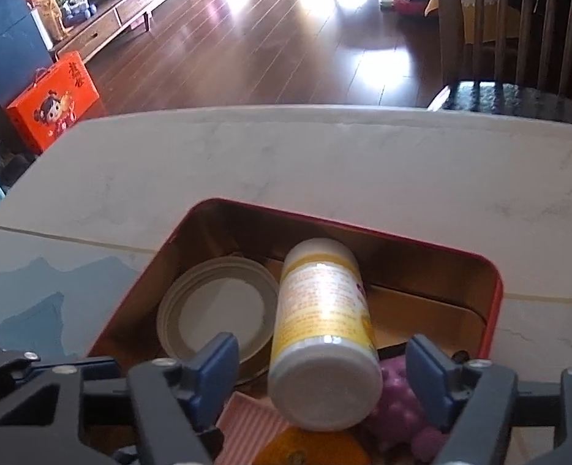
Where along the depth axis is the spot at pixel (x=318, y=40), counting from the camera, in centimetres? approx. 219.9 centimetres
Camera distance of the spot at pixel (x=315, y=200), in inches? approx. 13.5 inches
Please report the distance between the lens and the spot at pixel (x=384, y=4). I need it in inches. approx. 88.7 inches
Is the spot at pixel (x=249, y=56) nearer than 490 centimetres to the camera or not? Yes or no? yes
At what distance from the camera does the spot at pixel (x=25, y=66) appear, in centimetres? approx. 186.3 centimetres
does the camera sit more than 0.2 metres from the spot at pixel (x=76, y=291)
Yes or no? yes
